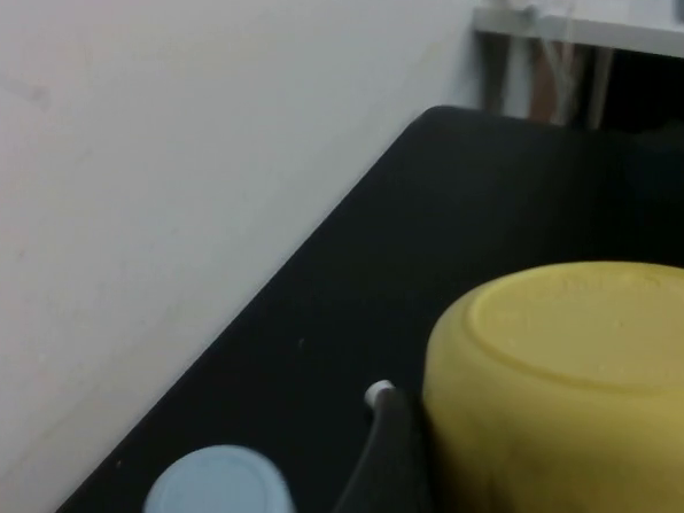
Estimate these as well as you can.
Please report the distance between the lens and the spot at pixel (5, 185). (in inches) Reply in plain English.
Answer:
The spot at pixel (5, 185) is at a depth of 14.6 inches.
What's the camera depth reading for the spot at pixel (323, 171) in inches? Reply in plain English.
Answer:
Relative to the camera, the spot at pixel (323, 171) sits at a depth of 26.4 inches.
Report the depth value at the spot at pixel (236, 280). (in inches) Reply in plain English.
Answer:
The photo places the spot at pixel (236, 280) at a depth of 23.0 inches.
When you look at this photo, can you tell me which of the two, the spot at pixel (108, 312) or the spot at pixel (391, 251), is positioned farther away from the camera that took it? Reply in plain English.
Answer:
Seen from the camera, of the spot at pixel (108, 312) and the spot at pixel (391, 251) the further one is the spot at pixel (391, 251).
